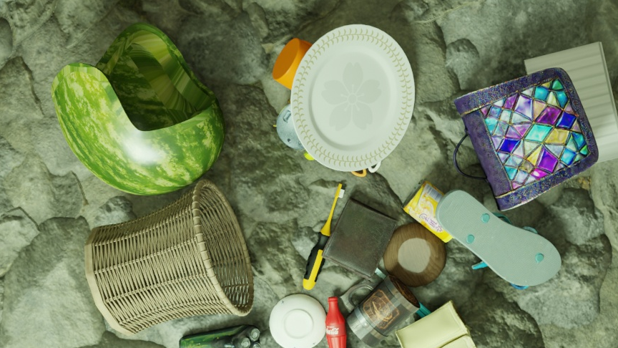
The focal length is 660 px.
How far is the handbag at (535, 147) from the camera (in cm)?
112.1
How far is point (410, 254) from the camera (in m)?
1.159
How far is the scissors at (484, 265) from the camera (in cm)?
119.2
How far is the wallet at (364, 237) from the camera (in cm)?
115.7
